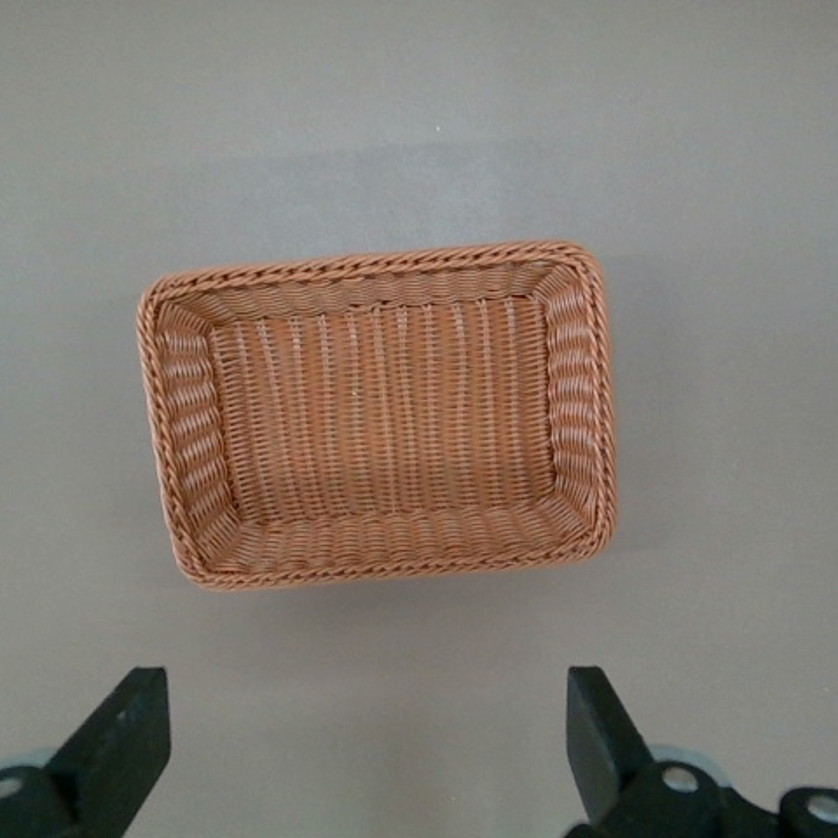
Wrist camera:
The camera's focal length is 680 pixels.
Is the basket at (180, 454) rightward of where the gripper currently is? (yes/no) no
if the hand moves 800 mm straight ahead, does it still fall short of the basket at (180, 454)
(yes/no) no
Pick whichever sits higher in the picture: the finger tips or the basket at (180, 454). the basket at (180, 454)
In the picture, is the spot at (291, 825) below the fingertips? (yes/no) yes
